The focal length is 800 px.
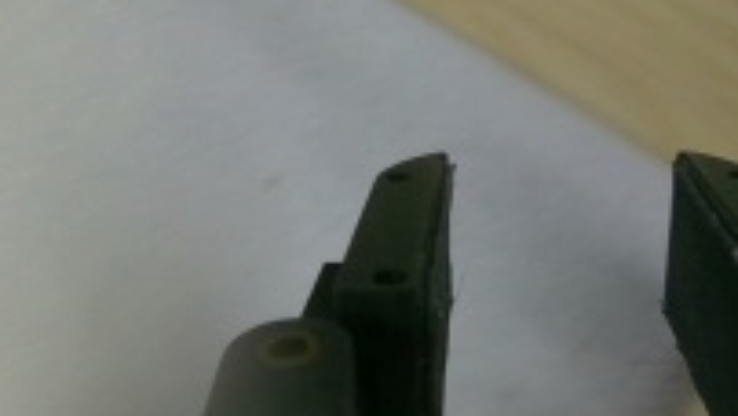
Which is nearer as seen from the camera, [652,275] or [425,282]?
[425,282]

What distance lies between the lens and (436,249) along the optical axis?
89mm

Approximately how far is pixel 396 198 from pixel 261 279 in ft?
0.266

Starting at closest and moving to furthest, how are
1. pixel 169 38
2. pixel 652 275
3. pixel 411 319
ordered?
1. pixel 411 319
2. pixel 652 275
3. pixel 169 38

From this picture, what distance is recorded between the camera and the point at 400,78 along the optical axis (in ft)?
0.610

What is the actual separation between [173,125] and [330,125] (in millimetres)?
39

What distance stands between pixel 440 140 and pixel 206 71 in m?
0.064

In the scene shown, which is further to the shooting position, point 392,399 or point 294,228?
point 294,228

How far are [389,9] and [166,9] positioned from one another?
60 mm

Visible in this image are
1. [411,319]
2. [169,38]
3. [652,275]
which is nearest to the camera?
[411,319]

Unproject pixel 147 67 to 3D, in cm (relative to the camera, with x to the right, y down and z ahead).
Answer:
(-5.4, -3.5, 20.7)

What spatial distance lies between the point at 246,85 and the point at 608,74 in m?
0.086

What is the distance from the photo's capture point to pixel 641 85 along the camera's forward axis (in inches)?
6.67

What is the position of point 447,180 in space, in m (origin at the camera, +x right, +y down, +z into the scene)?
(0.012, -0.004, 0.114)

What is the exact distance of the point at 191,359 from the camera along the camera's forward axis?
0.166 metres

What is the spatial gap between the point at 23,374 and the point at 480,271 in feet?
0.312

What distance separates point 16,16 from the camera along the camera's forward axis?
227 mm

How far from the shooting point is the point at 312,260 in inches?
6.67

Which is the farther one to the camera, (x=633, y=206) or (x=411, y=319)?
(x=633, y=206)

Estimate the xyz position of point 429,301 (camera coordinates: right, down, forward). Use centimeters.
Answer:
(0.6, 0.9, 8.1)

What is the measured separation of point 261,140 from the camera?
0.187 meters

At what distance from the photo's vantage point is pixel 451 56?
0.606ft

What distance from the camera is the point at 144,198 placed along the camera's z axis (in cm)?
18.8
